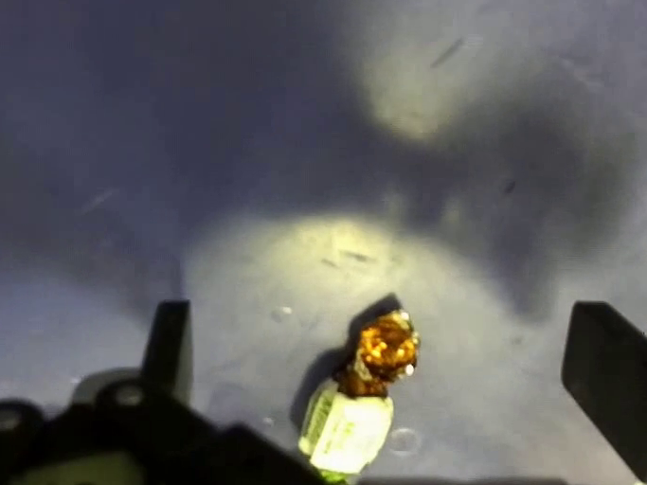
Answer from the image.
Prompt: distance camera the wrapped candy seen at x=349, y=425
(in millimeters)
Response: 167

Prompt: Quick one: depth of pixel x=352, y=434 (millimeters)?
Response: 168

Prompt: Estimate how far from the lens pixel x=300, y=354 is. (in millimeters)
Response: 174

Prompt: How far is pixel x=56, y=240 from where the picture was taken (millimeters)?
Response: 153

